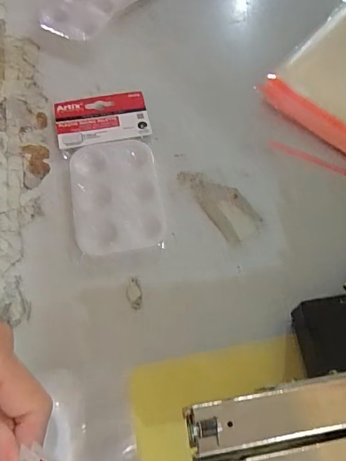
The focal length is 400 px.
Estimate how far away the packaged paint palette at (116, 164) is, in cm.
41.8
